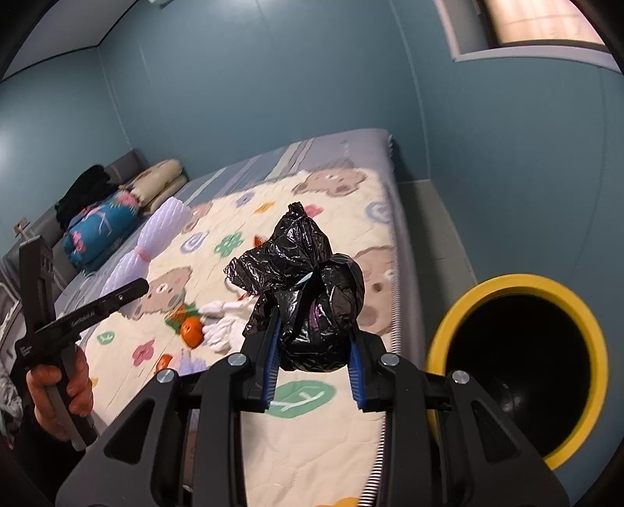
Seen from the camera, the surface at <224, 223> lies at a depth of 74.3 cm.
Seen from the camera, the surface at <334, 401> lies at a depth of 23.8 cm.
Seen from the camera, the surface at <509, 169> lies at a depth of 45.3 cm.
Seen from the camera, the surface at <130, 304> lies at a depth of 19.4 cm.
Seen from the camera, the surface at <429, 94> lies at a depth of 102.8 cm.
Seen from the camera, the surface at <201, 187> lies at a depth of 156.2 cm.
